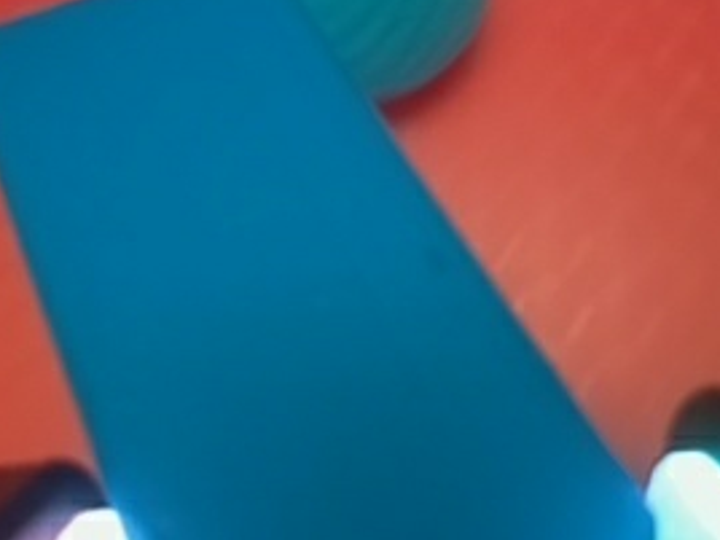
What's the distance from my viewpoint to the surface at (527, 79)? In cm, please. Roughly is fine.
16
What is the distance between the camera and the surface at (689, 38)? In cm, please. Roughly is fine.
16
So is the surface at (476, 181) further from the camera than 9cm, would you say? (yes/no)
yes
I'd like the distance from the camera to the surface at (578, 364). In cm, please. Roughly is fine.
15
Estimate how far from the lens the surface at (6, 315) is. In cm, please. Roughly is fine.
16
